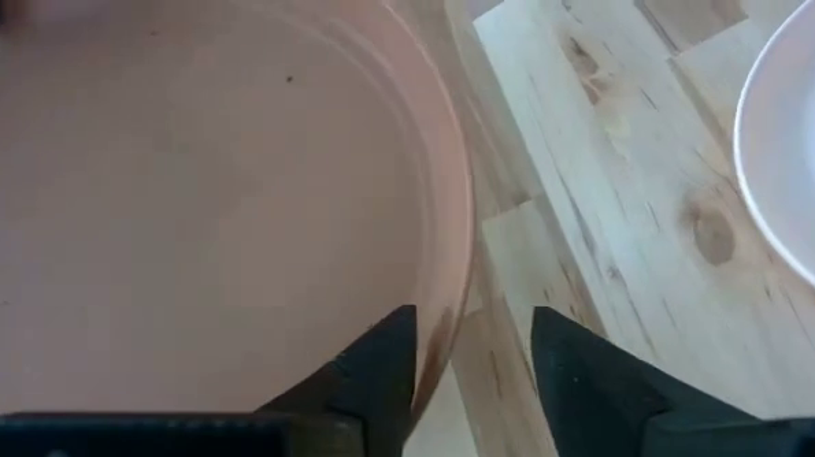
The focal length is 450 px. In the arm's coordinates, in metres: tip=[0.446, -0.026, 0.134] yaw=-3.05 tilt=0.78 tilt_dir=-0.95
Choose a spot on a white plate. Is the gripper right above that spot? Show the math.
White plate: at (804, 136)
Spot straight below the gripper: (482, 327)
Offset right in the image ≈ 0.113 m
Offset up in the image ≈ 0.101 m
Image right, in the arm's axes = (cos(yaw), sin(yaw)) = (cos(-3.05), sin(-3.05)) = (-0.996, -0.091)
Image up, in the arm's axes = (-sin(yaw), cos(yaw)) = (0.091, -0.996)
Move = offset right * image right + offset up * image up = 0.113 * (-0.996, -0.091) + 0.101 * (0.091, -0.996) = (-0.103, -0.111) m
New position = tip + move = (0.446, -0.026) + (-0.103, -0.111) = (0.343, -0.137) m
Length of the move = sqrt((-0.103)^2 + (-0.111)^2) = 0.151 m
Lined up (within 0.02 m)? 0.151 >= 0.02, so no
